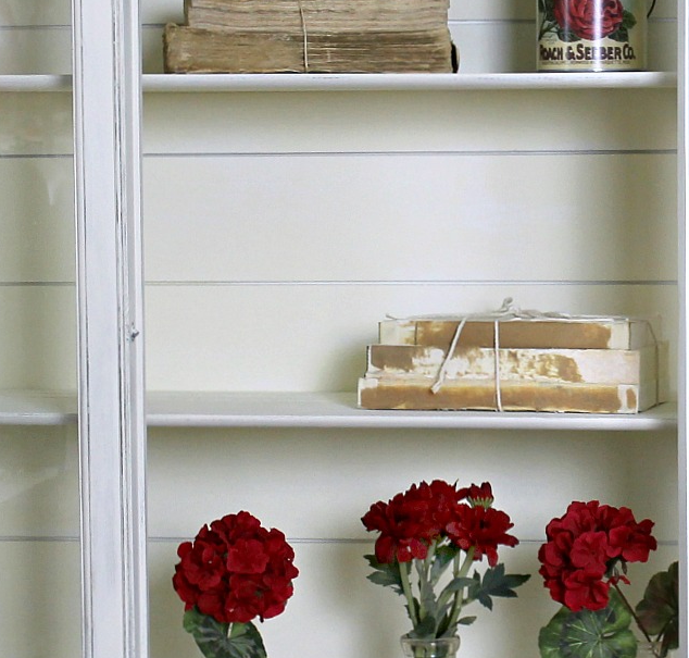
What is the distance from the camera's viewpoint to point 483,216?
6.59ft

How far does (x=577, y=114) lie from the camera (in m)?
1.98

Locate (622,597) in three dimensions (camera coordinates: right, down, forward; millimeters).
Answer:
(329, 317, 1790)

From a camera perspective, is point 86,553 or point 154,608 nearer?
point 86,553

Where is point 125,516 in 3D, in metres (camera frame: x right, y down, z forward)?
(-0.24, 0.21, 1.70)

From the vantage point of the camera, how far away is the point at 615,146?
77.7 inches

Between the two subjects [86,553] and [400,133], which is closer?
[86,553]

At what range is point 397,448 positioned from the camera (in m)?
2.05

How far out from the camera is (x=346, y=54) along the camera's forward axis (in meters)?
1.78

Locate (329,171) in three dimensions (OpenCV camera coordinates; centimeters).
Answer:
(-2, -21, 203)

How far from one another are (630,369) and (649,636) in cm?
32

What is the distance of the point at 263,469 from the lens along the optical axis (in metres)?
2.06

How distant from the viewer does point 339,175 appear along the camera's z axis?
203 cm

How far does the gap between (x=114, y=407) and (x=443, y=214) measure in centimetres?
56

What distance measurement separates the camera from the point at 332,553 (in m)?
2.06

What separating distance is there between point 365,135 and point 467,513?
1.76ft

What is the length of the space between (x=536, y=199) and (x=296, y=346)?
376 millimetres

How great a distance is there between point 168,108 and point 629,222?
63cm

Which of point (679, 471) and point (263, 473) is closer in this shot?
point (679, 471)

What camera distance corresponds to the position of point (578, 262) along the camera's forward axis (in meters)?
1.99

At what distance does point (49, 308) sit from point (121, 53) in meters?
0.30
